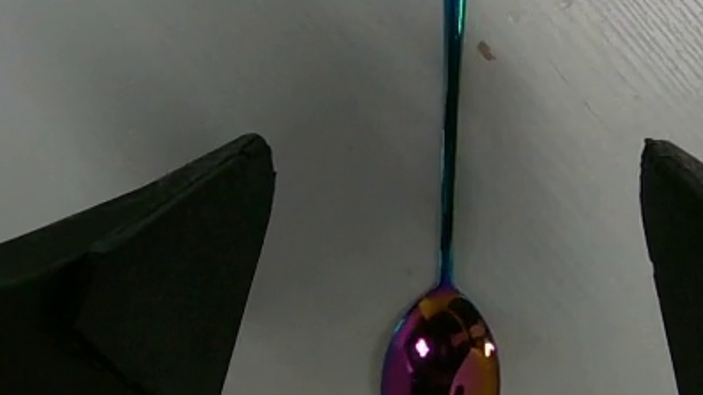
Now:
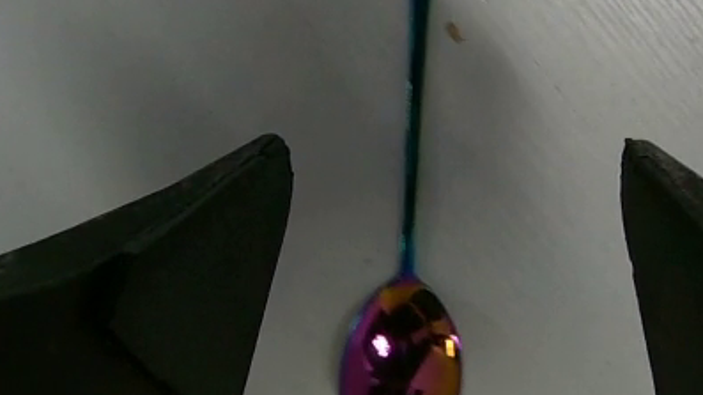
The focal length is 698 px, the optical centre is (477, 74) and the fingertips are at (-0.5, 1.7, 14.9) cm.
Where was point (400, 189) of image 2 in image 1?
[437, 204]
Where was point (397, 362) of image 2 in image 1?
[437, 363]
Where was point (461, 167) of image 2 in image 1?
[496, 182]
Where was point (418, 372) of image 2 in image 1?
[458, 373]
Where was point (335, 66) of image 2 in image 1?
[373, 85]
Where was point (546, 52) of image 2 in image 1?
[572, 68]
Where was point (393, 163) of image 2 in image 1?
[431, 178]
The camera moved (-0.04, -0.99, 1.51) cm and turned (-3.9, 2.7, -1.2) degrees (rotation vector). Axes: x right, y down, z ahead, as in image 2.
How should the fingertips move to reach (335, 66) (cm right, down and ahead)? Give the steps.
In image 1: (373, 85)
Lens distortion: small
Without the rotation = (373, 85) rotated by (3.9, -2.7, 1.2) degrees = (339, 35)
Parallax in y = 35 - 66 = -31 px
Pixels from centre = 35 - 74 = -39 px
Depth = (focal length * move down - pixels from centre * move ahead) / parallax = (698 * (-0.99) - (-39) * 1.51) / (-31) = (-691.02 - (-58.89)) / (-31) = -632.13 / (-31) = 20.4 cm
Right of the camera = (x - centre x) * depth / focal length = (335 - 477) * 20.4 / 698 = -4.2 cm
Down from the camera = (y - centre y) * depth / focal length = (66 - 74) * 20.4 / 698 = -0.2 cm
Offset = (right, down, depth) - fingertips = (-4.2, -0.2, 20.4) - (-0.5, 1.7, 14.9) = (-3.7, -1.9, 5.5) cm
Is that point where the fingertips would close? no
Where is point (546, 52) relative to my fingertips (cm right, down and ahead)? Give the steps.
In image 1: (572, 68)
Lens distortion: small
Without the rotation = (572, 68) rotated by (3.9, -2.7, 1.2) degrees = (539, 22)
Parallax in y = 22 - 52 = -30 px
Pixels from centre = 22 - 74 = -52 px
Depth = (focal length * move down - pixels from centre * move ahead) / parallax = (698 * (-0.99) - (-52) * 1.51) / (-30) = (-691.02 - (-78.52)) / (-30) = -612.5 / (-30) = 20.4 cm
Right of the camera = (x - centre x) * depth / focal length = (546 - 477) * 20.4 / 698 = 2.0 cm
Down from the camera = (y - centre y) * depth / focal length = (52 - 74) * 20.4 / 698 = -0.6 cm
Offset = (right, down, depth) - fingertips = (2.0, -0.6, 20.4) - (-0.5, 1.7, 14.9) = (2.5, -2.3, 5.5) cm
Is that point where the fingertips would close? no
